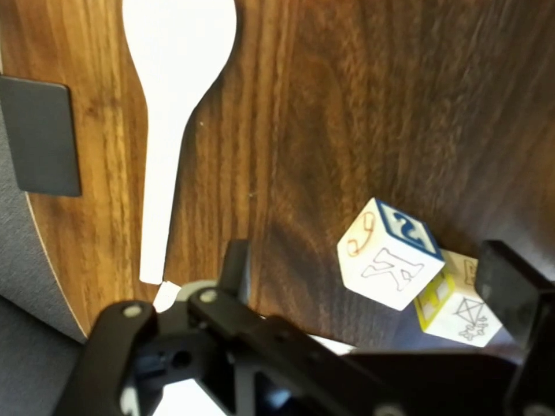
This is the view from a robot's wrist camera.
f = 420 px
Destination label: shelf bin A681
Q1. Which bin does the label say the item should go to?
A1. It should go to shelf bin A681.

Q2. What depth does the camera see the kite drawing at pixel (466, 314) at?
A2. The depth is 0.182 meters.

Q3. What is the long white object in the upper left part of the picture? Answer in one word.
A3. Spoon

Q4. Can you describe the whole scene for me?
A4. A white spoon-shaped utensil and two small blocks with letters and pictures rest on a brown wooden surface. A dark rectangular piece sits at the left edge of the wood, with grey material beyond it. Black gripper parts reach in from the bottom of the picture.

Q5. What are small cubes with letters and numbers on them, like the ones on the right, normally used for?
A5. Children's play and learning letters

Q6. What depth does the camera see the spot at (286, 183) at?
A6. Looks like 0.184 meters.

Q7. nearer the camera? the spot at (465, 151) or the spot at (62, 312)
A7. It looks like the spot at (465, 151) is nearer.

